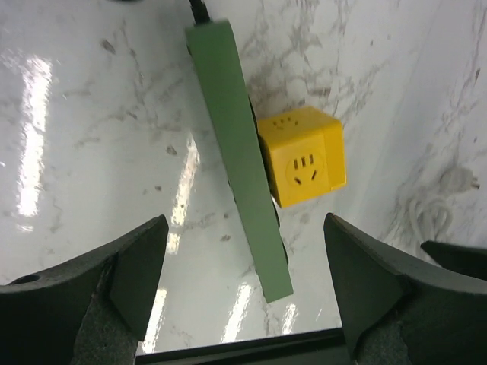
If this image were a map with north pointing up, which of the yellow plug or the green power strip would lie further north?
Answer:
The green power strip
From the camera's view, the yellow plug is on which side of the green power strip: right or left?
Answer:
Right
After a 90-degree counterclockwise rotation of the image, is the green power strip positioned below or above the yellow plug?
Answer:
Below
